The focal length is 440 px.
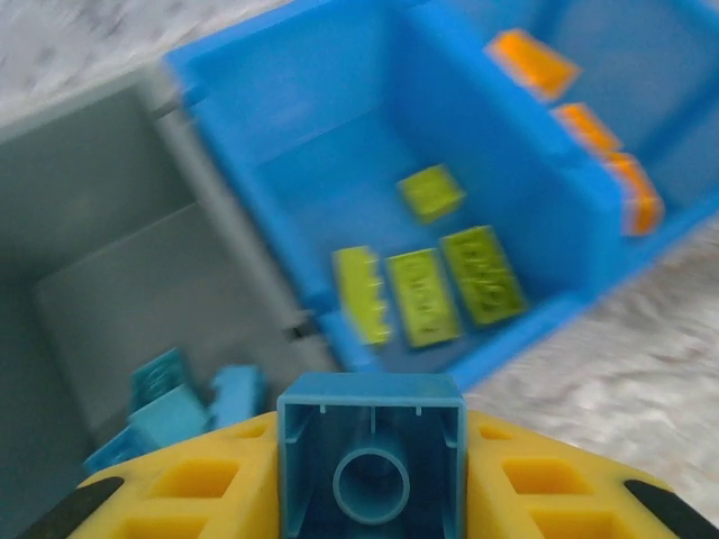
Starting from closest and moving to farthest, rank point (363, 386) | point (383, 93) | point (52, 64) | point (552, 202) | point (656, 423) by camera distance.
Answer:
point (363, 386) → point (552, 202) → point (656, 423) → point (383, 93) → point (52, 64)

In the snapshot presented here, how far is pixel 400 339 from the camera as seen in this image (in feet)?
0.959

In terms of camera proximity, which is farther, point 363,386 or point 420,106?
point 420,106

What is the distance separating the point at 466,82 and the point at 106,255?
0.882 feet

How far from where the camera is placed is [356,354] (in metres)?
0.183

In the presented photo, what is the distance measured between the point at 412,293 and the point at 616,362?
0.479ft

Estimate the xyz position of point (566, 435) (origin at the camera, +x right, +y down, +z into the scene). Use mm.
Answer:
(128, 105, 278)

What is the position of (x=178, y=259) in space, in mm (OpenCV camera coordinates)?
(-133, -7, 313)

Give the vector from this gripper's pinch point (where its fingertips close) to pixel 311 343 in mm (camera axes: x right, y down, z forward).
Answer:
(-23, -5, 87)

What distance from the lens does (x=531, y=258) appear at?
0.277m

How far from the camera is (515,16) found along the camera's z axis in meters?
0.353

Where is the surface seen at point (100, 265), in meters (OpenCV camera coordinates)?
(-0.187, -0.003, 0.310)

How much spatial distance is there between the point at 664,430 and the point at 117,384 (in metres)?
0.353

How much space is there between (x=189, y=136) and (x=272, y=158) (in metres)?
0.126

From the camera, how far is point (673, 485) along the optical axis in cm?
26.8

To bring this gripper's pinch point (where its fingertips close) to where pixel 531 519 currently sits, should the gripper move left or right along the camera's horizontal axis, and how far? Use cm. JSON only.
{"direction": "right", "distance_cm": 1.9}

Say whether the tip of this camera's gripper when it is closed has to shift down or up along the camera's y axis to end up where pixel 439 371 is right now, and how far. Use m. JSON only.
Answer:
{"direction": "down", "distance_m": 0.030}

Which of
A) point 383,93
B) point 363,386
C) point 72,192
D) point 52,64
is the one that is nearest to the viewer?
point 363,386

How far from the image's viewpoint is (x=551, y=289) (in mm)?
273

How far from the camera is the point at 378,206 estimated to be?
33.2cm

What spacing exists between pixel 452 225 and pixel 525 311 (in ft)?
0.271

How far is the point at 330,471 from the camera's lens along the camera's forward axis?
0.082 m

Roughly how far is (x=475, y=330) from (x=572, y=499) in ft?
0.785

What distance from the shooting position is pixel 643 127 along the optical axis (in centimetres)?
33.0

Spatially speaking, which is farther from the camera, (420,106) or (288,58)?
(420,106)

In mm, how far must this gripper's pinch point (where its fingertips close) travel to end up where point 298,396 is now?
25

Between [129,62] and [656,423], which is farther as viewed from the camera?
[129,62]
